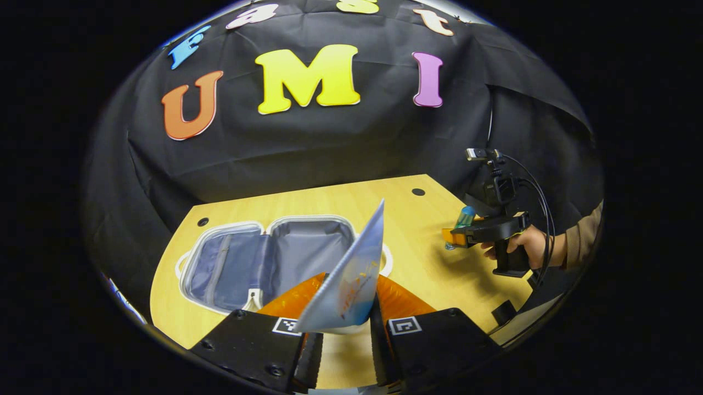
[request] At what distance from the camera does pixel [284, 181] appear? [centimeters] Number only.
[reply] 63
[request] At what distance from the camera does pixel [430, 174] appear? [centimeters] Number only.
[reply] 75
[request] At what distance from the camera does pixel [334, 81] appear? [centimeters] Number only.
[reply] 46
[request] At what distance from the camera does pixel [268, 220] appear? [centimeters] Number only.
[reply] 52
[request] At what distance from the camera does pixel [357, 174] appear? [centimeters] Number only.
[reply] 69
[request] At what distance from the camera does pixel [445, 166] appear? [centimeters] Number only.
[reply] 75
